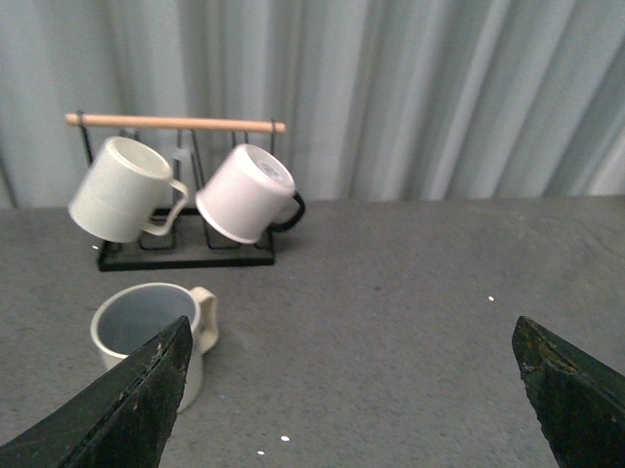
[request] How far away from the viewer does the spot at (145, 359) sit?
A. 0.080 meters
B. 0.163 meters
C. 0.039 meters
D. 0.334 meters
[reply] A
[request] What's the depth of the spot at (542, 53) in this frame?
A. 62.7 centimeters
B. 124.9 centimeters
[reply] A
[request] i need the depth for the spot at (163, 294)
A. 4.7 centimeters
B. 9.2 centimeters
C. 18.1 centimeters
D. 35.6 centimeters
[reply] D
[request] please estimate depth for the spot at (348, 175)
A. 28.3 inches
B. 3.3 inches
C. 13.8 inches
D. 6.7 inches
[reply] A
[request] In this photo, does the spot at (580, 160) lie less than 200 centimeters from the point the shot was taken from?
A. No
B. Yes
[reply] B
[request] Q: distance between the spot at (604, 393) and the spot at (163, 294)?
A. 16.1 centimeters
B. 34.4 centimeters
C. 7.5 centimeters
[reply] B
